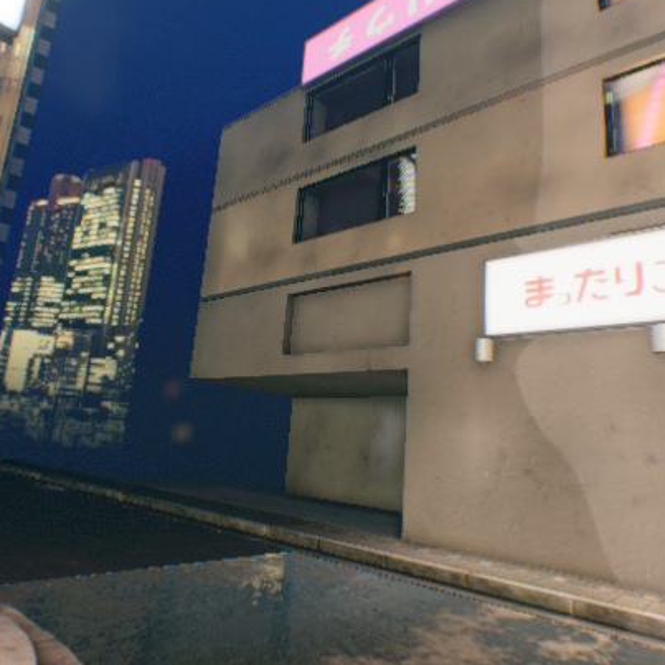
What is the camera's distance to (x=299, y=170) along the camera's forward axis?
47.5 ft

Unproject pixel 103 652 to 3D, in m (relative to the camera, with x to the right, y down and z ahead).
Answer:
(-1.86, 2.57, 4.20)

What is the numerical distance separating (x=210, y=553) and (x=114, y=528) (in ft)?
8.18

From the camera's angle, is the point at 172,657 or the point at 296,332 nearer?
the point at 172,657

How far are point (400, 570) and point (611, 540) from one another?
3.12 metres

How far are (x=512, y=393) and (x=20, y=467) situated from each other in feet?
57.3

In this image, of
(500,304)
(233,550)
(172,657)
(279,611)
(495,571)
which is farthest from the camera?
(500,304)

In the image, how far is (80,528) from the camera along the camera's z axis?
9.29 metres

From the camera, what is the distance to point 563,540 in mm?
8473

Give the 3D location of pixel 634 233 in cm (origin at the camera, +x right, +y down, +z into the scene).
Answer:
(470, -156, 853)

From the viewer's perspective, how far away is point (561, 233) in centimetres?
950

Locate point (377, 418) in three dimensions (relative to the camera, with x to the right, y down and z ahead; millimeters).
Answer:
(1333, 2644, 16529)

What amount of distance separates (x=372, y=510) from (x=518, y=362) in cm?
724

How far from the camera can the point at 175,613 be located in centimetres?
533

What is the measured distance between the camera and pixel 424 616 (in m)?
6.09

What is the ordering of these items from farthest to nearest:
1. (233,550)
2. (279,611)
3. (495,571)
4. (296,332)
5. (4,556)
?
(296,332), (233,550), (495,571), (4,556), (279,611)

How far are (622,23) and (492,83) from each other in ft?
7.81

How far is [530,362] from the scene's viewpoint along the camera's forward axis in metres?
9.37

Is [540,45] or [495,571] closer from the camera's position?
[495,571]

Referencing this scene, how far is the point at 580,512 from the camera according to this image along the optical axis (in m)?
8.41

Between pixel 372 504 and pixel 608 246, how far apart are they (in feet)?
33.8

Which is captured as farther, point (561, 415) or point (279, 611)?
point (561, 415)

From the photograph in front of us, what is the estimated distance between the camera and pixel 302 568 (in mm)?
7879
